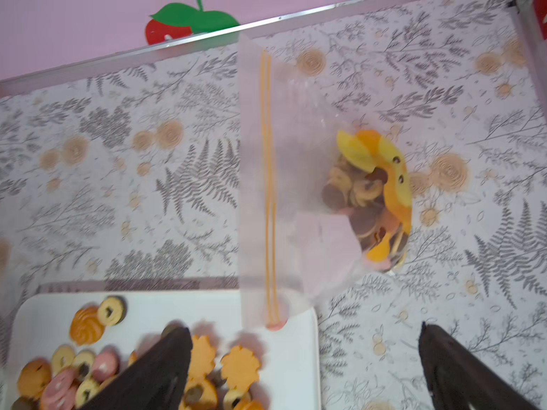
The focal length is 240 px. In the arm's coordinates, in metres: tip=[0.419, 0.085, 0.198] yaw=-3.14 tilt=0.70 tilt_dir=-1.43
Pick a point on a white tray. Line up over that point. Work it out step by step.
White tray: at (286, 389)
Where the gripper would land: (322, 292)
Gap right in the image ≈ -0.041 m
Gap up in the image ≈ -0.096 m
Image right, in the arm's axes = (cos(yaw), sin(yaw)) = (cos(-3.14), sin(-3.14)) = (-1.000, -0.002)
Image up, in the arm's axes = (-sin(yaw), cos(yaw)) = (0.002, -1.000)
Move = gap right * image right + gap up * image up = -0.041 * (-1.000, -0.002) + (-0.096) * (0.002, -1.000) = (0.041, 0.096) m
Target = tip + move = (0.419, 0.085) + (0.041, 0.096) = (0.460, 0.181) m
Length of the move = sqrt(0.041^2 + 0.096^2) = 0.104 m
Lined up before moving (within 0.02 m)? 0.104 >= 0.02, so no
